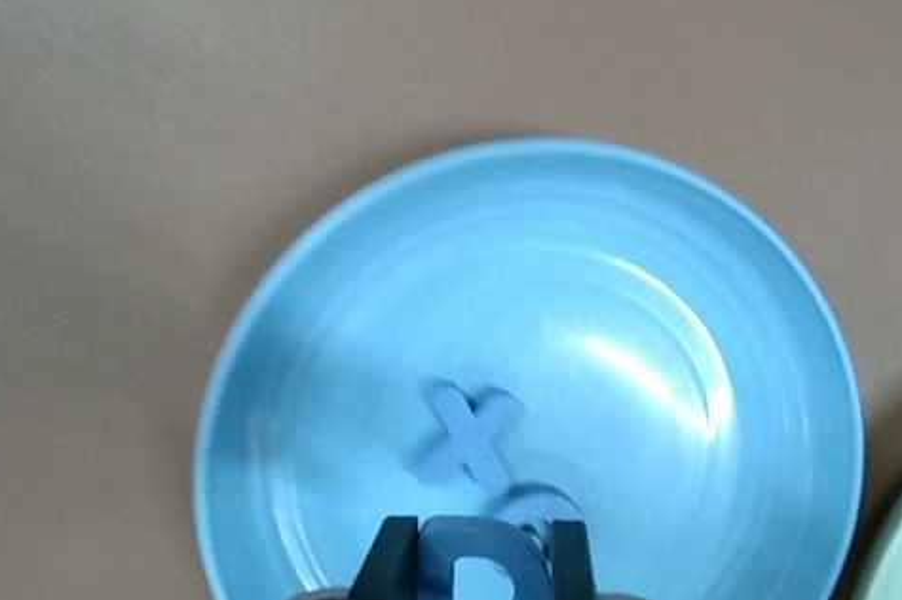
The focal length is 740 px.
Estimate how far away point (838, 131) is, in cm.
24.2
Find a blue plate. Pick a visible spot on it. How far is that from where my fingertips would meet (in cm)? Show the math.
Where the fingertips would meet: at (483, 582), depth ≈ 16.4 cm
Blue plate: at (582, 278), depth ≈ 22.7 cm
Forward = object depth − fingertip depth = 22.7 − 16.4 = 6.3 cm
Right of the fingertips ≈ 2.6 cm
Down from the fingertips ≈ -7.0 cm
Straight-line distance = √(forward² + right² + down²) = √(6.3² + 2.6² + (-7.0)²) = 9.8 cm
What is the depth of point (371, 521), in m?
0.226
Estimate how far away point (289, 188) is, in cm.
21.7
